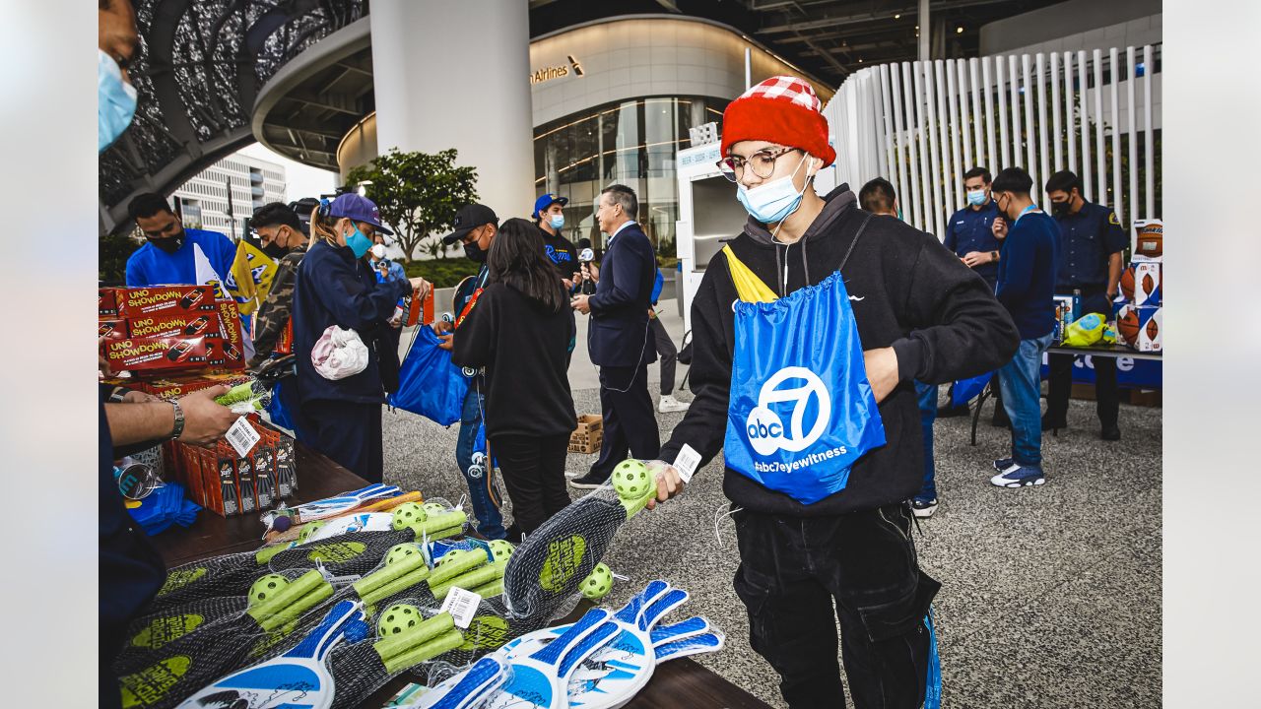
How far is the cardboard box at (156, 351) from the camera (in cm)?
317.8
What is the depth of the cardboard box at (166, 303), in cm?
323.4
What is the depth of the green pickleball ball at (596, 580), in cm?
199.3
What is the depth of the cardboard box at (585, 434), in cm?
610.5
